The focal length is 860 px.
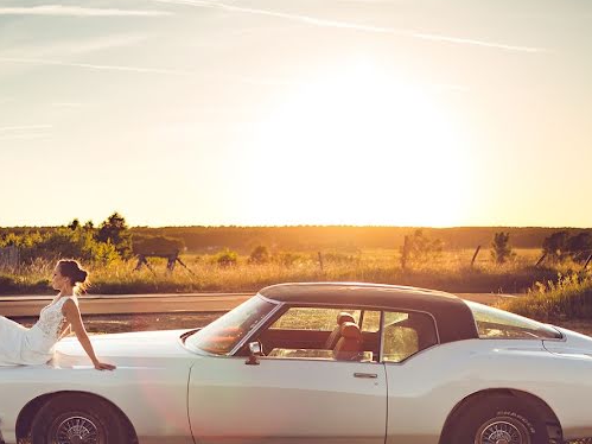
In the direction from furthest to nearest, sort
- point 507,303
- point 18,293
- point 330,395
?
point 18,293
point 507,303
point 330,395

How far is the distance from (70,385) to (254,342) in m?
1.41

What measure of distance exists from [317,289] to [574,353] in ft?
6.92

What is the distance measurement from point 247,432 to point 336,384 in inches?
29.6

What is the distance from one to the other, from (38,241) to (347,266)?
12.3 m

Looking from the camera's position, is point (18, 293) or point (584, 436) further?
point (18, 293)

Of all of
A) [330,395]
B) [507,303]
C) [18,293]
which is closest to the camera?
[330,395]

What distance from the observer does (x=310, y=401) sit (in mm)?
6263

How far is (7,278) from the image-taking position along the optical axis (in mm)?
27453

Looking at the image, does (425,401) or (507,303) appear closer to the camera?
(425,401)

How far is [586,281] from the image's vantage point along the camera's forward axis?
20.8m

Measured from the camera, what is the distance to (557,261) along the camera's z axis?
147ft

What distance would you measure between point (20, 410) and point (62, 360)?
0.51 meters

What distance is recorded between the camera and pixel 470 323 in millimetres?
6735

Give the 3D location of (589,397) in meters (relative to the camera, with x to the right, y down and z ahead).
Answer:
(2.20, 1.32, 6.43)

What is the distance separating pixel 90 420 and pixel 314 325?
2869 mm

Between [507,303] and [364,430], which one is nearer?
[364,430]

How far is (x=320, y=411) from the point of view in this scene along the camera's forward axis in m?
6.25

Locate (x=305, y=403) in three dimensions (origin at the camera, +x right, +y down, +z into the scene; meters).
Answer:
(0.07, 1.33, 6.26)

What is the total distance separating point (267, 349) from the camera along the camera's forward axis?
300 inches

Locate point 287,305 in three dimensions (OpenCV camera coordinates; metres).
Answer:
(-0.06, 0.64, 6.48)

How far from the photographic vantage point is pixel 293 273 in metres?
30.2

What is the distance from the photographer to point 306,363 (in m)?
6.41
